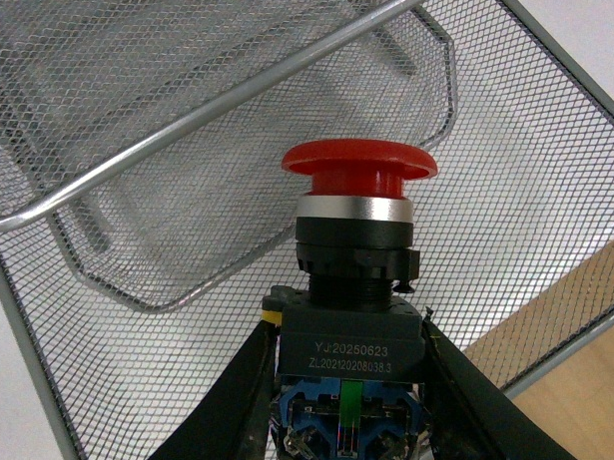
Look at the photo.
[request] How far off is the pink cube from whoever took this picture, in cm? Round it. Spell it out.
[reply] pink cube not visible
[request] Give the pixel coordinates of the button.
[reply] (x=356, y=248)
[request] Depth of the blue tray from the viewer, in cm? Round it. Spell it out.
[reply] no blue tray visible
